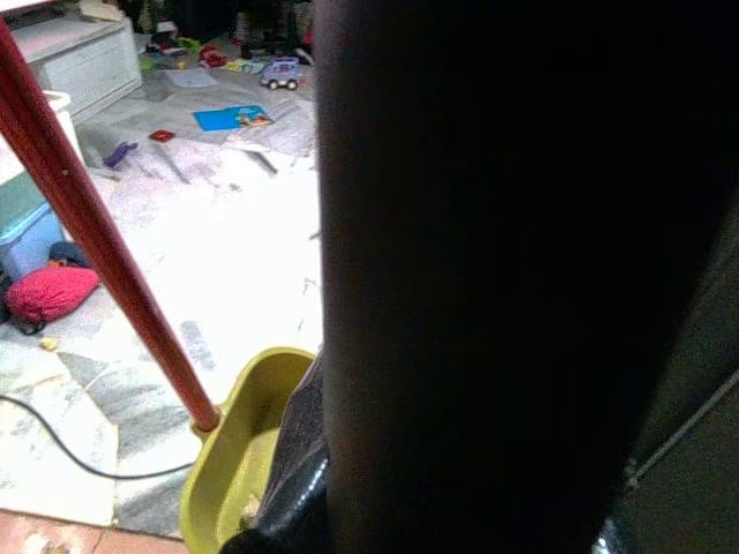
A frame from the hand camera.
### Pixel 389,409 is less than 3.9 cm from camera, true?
no

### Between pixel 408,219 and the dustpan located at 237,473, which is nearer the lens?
That would be pixel 408,219.

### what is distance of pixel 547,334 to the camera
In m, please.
Depth: 0.061 m.

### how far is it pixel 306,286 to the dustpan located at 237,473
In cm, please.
The distance is about 67.3 cm.

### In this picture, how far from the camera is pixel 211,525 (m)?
Around 0.509 m.

